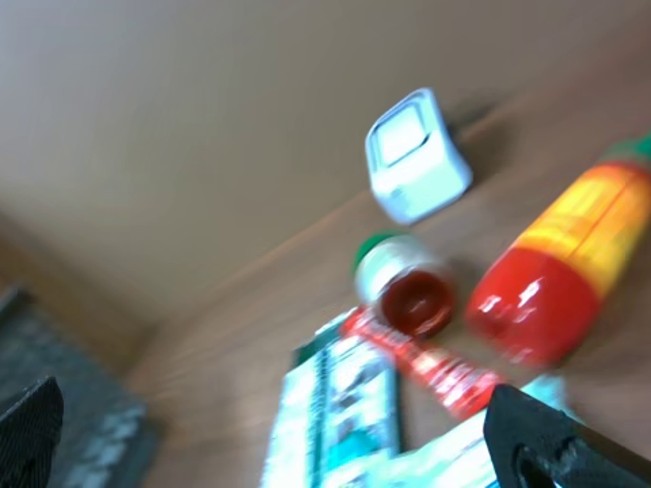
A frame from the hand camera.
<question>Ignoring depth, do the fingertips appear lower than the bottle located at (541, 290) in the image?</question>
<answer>yes</answer>
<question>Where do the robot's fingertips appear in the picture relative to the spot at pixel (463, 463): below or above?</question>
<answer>above</answer>
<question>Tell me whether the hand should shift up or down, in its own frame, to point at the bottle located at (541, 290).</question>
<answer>down</answer>
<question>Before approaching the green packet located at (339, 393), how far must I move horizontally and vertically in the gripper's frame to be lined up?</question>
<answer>right: 5.3 cm and down: 19.3 cm</answer>
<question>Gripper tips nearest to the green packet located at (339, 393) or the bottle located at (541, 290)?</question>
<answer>the bottle</answer>
